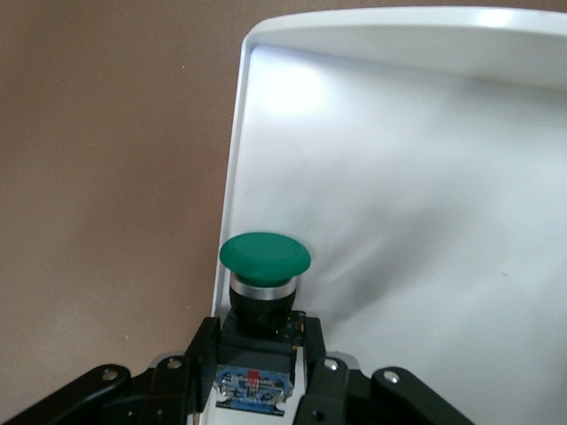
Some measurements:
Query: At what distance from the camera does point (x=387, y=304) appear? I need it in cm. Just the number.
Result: 17.3
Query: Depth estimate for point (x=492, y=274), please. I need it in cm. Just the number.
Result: 16.0
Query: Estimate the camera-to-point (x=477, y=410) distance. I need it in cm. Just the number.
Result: 17.8
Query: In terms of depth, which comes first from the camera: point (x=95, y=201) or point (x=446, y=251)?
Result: point (x=446, y=251)
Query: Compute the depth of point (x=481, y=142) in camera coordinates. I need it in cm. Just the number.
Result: 14.8
